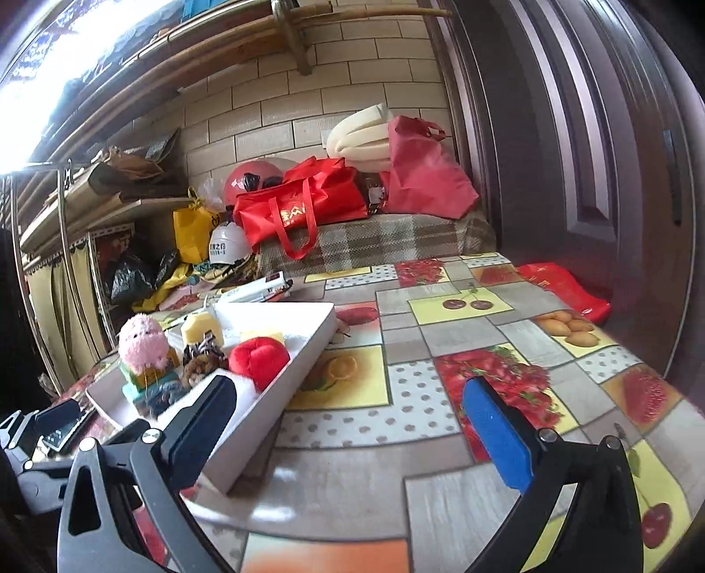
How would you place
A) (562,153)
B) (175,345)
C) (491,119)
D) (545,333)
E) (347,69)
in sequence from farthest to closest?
1. (347,69)
2. (491,119)
3. (562,153)
4. (175,345)
5. (545,333)

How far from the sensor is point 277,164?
0.91 meters

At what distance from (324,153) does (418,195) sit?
1.713 feet

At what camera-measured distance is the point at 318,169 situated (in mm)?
765

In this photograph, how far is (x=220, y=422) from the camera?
9.2 cm

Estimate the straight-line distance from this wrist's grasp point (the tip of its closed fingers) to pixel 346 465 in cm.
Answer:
10.3

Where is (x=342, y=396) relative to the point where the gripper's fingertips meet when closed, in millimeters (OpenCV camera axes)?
(-8, 61, 132)

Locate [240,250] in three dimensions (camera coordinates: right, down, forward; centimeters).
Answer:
(-38.8, -17.6, 90.7)

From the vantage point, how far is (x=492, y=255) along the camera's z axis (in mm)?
595

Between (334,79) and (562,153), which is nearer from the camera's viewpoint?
(562,153)

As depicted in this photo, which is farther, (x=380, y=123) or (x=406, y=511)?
(x=380, y=123)

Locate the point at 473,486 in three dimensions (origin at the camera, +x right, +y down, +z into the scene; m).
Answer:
(0.084, 0.128, 0.139)

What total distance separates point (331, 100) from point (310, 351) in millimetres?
1095

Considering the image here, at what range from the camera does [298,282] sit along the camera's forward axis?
0.63 meters

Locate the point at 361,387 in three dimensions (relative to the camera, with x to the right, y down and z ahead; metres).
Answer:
(0.012, 0.091, 0.272)

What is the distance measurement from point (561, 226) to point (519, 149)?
0.883 ft

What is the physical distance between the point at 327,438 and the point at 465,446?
0.11m

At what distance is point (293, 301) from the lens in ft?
1.82

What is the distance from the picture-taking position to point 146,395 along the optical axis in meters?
0.23

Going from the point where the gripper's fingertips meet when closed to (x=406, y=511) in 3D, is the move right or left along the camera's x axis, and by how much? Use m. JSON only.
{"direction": "right", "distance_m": 0.035}

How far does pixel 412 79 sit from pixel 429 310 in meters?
1.08

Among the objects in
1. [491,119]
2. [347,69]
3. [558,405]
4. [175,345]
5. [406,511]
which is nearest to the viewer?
[406,511]

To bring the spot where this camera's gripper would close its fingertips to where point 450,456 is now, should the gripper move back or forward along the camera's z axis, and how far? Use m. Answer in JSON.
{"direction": "forward", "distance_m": 0.041}

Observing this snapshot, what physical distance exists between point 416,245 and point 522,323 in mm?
470

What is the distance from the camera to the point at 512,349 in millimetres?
279

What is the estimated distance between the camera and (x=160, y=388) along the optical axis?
0.21 metres

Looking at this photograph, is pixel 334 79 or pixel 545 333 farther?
pixel 334 79
